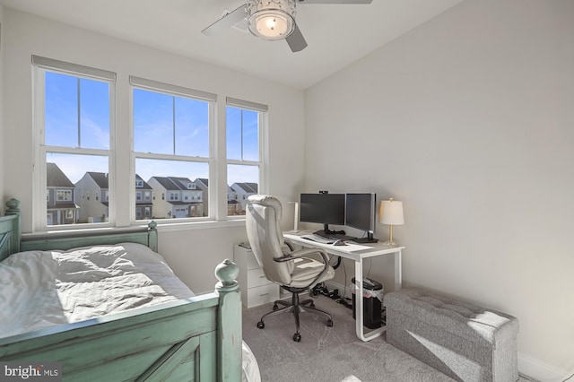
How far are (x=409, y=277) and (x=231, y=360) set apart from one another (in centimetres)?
207

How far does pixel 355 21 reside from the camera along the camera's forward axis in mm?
2289

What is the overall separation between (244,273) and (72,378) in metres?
2.25

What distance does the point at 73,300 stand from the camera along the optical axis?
137 cm

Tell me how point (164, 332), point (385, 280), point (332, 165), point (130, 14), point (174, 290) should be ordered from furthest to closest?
point (332, 165)
point (385, 280)
point (130, 14)
point (174, 290)
point (164, 332)

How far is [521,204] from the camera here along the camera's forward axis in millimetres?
1777

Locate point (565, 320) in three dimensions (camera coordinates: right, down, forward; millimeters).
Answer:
(1705, 794, 1604)

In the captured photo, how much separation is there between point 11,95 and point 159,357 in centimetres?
260

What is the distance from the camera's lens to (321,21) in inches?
89.7

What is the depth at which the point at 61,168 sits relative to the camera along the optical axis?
7.84 ft

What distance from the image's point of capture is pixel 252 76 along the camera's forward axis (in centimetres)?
335

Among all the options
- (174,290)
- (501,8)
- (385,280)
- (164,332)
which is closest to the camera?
(164,332)

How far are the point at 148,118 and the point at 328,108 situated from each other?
6.99 feet

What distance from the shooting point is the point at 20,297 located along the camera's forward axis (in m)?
1.40

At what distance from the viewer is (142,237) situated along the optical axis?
8.28 feet

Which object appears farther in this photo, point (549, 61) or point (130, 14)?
point (130, 14)

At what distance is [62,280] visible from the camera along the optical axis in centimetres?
164

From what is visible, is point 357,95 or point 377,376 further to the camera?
point 357,95

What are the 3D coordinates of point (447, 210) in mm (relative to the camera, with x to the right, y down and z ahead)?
(1332, 160, 2168)

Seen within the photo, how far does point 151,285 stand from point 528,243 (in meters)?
2.45

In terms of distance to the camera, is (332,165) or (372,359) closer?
(372,359)

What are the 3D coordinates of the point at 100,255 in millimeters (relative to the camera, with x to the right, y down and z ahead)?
(-1426, 491, 2008)

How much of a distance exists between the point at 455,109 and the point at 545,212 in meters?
0.96
